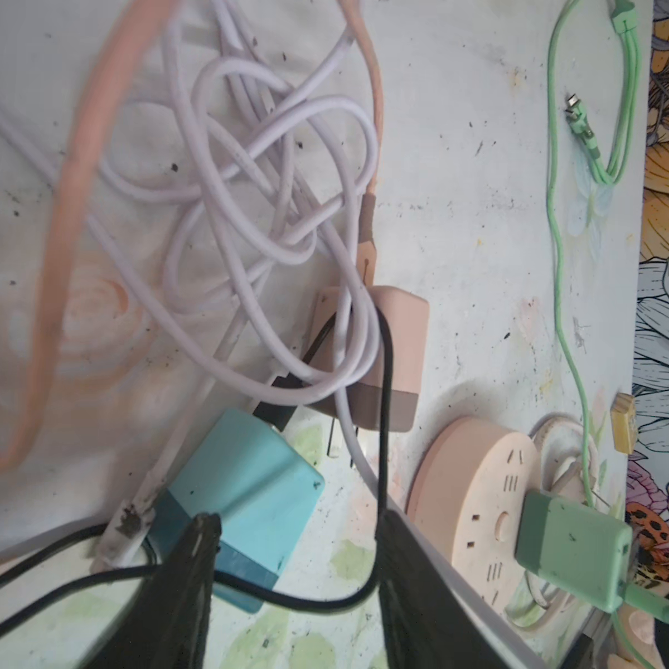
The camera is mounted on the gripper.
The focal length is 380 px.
When the teal charger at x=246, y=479 is spotted before the light teal adapter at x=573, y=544 during a straight side-to-side glance across the photo, toward which side, left or right, is the glance moving?
Options: left | right
-> right
If someone wrongly assumed the light teal adapter and the teal charger were equally far from the camera, would they overestimate or underestimate how big the teal charger is compared with the light teal adapter?
Options: overestimate | underestimate
-> overestimate
From the camera's view, would pushing the light teal adapter on its right side make it slide toward the teal charger?
Options: yes | no
-> yes
Should the photographer's focus distance for the light teal adapter be set farther or nearer compared with that for the teal charger?
Options: nearer | farther
-> farther
